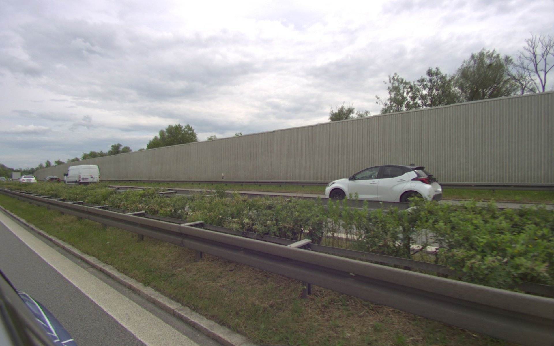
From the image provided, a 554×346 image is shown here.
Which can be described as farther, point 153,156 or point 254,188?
point 153,156

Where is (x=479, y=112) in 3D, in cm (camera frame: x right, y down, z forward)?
(989, -277, 1377)

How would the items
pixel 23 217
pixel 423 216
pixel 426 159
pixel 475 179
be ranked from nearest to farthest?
1. pixel 423 216
2. pixel 475 179
3. pixel 23 217
4. pixel 426 159

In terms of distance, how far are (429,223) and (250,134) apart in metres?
21.8

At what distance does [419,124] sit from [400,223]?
47.6ft

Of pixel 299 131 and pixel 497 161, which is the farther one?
pixel 299 131

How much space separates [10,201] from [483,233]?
20.7 m

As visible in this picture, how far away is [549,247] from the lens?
2.02m

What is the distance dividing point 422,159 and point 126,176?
40076mm

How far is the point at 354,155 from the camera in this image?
1807cm

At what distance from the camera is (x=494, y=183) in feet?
24.8

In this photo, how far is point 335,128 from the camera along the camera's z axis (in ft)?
62.0

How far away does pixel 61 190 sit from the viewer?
11.6 metres

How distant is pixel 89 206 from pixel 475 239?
922 cm

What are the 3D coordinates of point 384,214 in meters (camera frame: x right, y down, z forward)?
(1.21, 0.45, 3.12)

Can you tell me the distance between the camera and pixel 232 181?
75.6ft

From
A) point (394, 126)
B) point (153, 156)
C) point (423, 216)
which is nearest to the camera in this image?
point (423, 216)

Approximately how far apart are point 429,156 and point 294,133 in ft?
29.8

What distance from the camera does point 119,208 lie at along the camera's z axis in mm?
9686

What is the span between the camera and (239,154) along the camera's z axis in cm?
2527

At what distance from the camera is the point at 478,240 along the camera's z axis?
7.75 feet

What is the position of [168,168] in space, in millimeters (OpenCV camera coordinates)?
(-12317, -381, 33898)

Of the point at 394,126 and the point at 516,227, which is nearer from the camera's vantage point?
the point at 516,227
